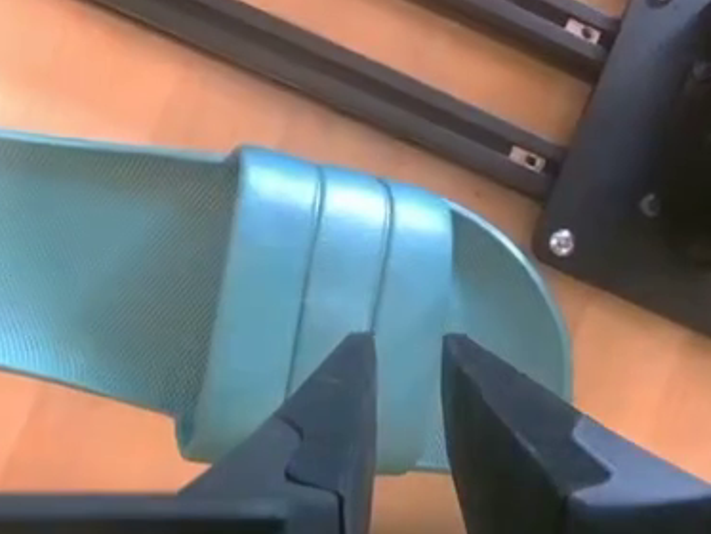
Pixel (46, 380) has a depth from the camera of 22.0 cm.
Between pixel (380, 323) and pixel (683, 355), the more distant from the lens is pixel (683, 355).
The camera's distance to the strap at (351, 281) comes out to 19.4 cm.
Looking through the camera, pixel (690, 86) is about 22.3 cm away.
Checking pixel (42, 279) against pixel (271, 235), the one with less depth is pixel (271, 235).
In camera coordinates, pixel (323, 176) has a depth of 19.9 cm.
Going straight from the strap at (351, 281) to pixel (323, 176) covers 3.5 cm.
